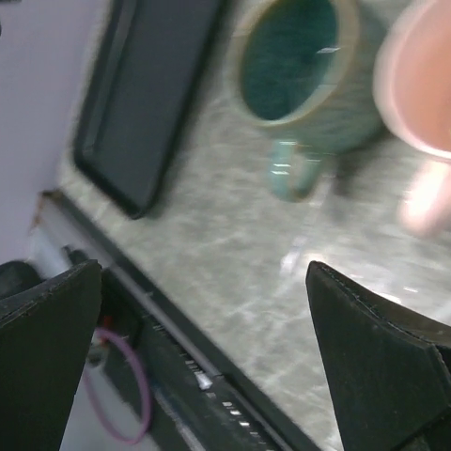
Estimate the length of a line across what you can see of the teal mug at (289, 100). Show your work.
Actual span ~ 9.2 cm
Edges: (232, 100), (372, 100)
Span in pixels = 372 - 232 = 140 px
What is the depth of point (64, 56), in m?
0.625
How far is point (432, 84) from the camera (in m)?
0.211
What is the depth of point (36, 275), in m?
0.442
